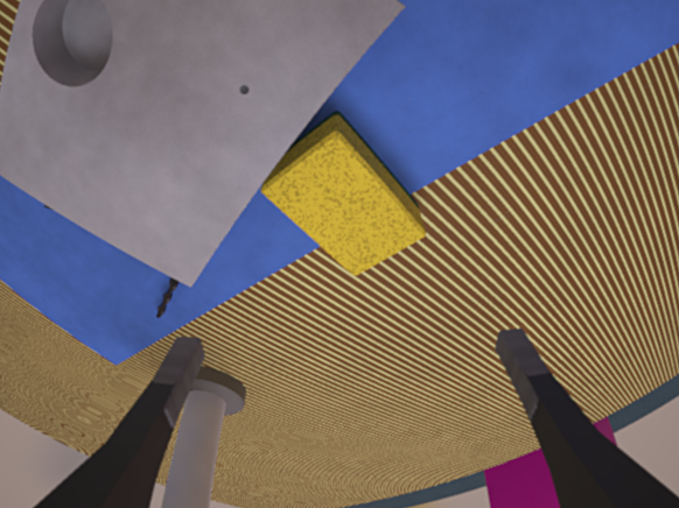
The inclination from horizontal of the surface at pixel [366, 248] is 0 degrees.
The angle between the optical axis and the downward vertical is 42 degrees.
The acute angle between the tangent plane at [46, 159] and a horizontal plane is 0 degrees.
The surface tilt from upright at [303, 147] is 1 degree.
